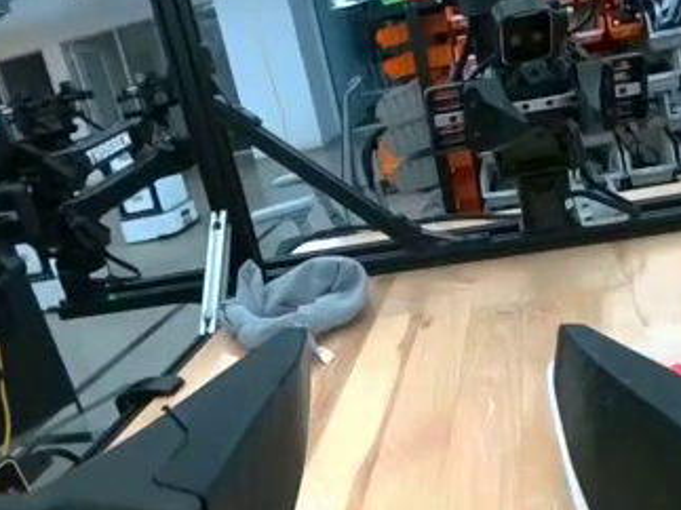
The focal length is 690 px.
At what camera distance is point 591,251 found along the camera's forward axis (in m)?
0.70

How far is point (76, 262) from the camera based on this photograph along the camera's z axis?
2.929 feet

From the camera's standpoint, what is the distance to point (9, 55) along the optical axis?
4645mm

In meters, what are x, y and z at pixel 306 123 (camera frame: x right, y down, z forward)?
(-0.237, -0.941, 4.875)

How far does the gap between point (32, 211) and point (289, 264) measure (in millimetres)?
305

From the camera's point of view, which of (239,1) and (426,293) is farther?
(239,1)

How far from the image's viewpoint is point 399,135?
2.99 metres

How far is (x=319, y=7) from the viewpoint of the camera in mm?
4717

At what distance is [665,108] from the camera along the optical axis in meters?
2.10

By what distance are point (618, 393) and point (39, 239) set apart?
86.4 cm

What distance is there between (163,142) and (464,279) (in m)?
0.42

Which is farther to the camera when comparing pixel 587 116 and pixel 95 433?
pixel 95 433

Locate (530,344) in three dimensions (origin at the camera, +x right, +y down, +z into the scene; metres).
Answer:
(0.151, 0.071, 0.540)

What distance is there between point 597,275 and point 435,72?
2.12 m

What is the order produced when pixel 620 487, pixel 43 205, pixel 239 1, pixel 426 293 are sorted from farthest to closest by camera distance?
pixel 239 1 → pixel 43 205 → pixel 426 293 → pixel 620 487

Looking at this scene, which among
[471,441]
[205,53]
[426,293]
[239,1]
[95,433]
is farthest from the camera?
[239,1]

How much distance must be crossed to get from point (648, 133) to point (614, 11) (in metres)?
0.41

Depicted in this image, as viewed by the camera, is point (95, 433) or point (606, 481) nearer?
point (606, 481)

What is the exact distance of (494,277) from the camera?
27.60 inches

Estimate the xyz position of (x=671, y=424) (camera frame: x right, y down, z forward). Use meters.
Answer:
(0.035, 0.018, 0.071)

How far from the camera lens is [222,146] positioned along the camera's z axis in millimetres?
783

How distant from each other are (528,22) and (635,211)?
273 mm

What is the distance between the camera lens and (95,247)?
34.92 inches
